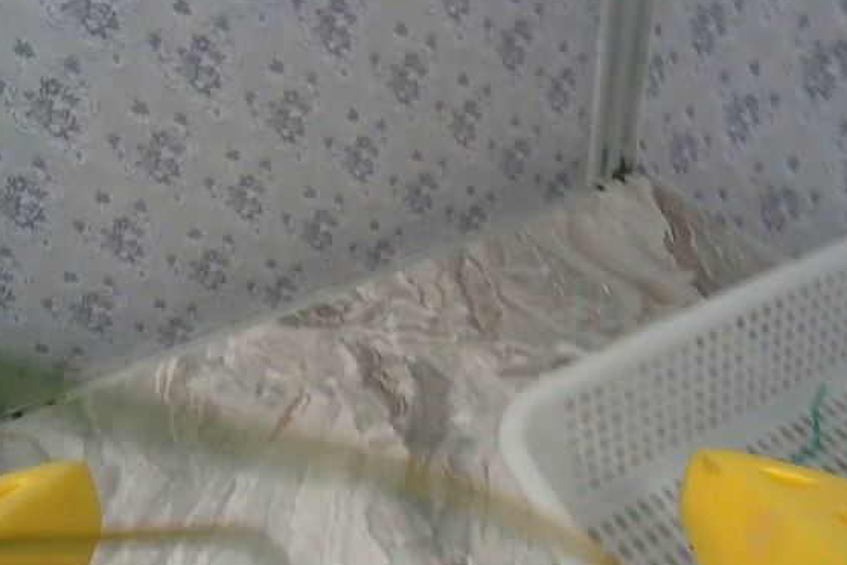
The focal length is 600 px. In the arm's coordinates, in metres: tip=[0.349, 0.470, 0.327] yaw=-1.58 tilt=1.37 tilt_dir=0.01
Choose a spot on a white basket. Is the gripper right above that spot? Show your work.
White basket: at (599, 437)
Where the gripper would land: below the image
Offset right in the image ≈ 0.105 m
Offset up in the image ≈ 0.174 m
Image right, in the arm's axes = (cos(yaw), sin(yaw)) = (cos(-1.58), sin(-1.58)) = (-0.009, -1.000)
Image up, in the arm's axes = (-sin(yaw), cos(yaw)) = (1.000, -0.009)
Move = offset right · image right + offset up · image up = 0.105 · (-0.009, -1.000) + 0.174 · (1.000, -0.009) = (0.173, -0.107) m
Target = tip + move = (0.349, 0.470) + (0.173, -0.107) = (0.522, 0.363) m
Length of the move = √(0.173² + (-0.107)²) = 0.203 m
Lined up (within 0.02 m)? 0.203 ≥ 0.02, so no
